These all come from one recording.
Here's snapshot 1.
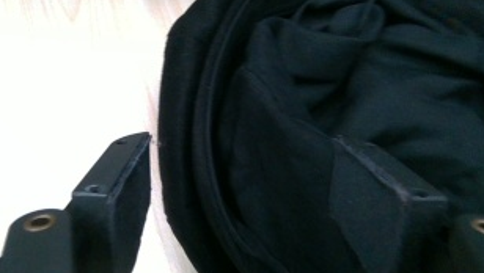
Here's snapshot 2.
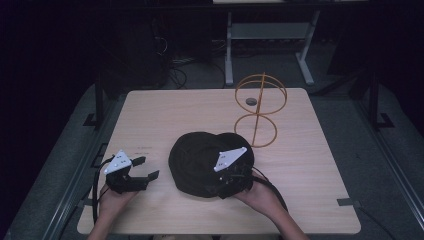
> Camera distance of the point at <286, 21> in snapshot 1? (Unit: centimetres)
18.3 centimetres.
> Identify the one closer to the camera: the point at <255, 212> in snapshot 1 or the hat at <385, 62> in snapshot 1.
The point at <255, 212> in snapshot 1.
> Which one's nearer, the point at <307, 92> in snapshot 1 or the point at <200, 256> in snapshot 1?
The point at <200, 256> in snapshot 1.
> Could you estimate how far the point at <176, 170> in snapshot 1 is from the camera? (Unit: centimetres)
15.2 centimetres.
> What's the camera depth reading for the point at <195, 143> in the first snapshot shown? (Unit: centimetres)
14.5 centimetres.
